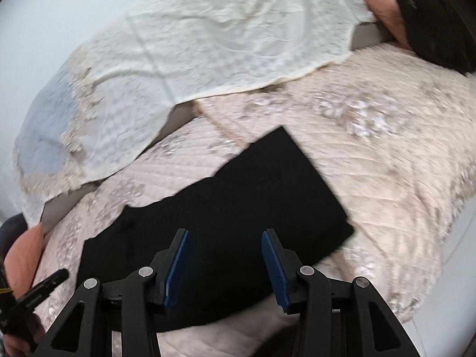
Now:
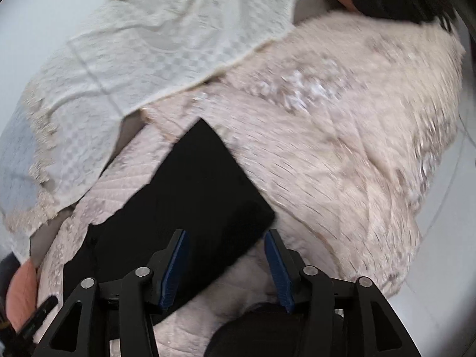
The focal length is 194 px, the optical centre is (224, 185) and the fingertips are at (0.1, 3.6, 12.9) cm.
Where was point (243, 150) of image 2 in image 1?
[320, 166]
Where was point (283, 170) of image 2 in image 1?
[356, 192]
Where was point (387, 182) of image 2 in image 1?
[429, 217]
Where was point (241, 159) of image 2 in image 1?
[322, 174]
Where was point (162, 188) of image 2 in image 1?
[226, 185]
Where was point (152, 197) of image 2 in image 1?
[212, 191]
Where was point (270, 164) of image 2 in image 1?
[344, 183]
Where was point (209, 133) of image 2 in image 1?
[287, 141]
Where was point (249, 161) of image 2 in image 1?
[327, 177]
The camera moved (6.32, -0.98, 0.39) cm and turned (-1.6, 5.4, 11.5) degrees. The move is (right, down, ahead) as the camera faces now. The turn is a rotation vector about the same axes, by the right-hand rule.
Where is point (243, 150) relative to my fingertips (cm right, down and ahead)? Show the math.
In image 1: (320, 166)
Lens distortion: too large to triangulate
Depth by eye ≈ 21.5 cm
Right of the camera = (x − centre x) × depth ÷ focal length = (243 − 224) × 21.5 ÷ 194 = 2.1 cm
Down from the camera = (y − centre y) × depth ÷ focal length = (150 − 185) × 21.5 ÷ 194 = -3.9 cm
Offset = (right, down, depth) − fingertips = (2.1, -3.9, 21.5) − (0.1, 3.6, 12.9) = (2.0, -7.5, 8.6) cm
If I closed now, would that point be between the fingertips? no
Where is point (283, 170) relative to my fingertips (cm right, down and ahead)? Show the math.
In image 1: (356, 192)
Lens distortion: too large to triangulate
Depth by eye ≈ 17.3 cm
Right of the camera ≈ 5.5 cm
Down from the camera ≈ -1.4 cm
Offset = (right, down, depth) − fingertips = (5.5, -1.4, 17.3) − (0.1, 3.6, 12.9) = (5.4, -5.0, 4.4) cm
If I closed now, would that point be between the fingertips? no
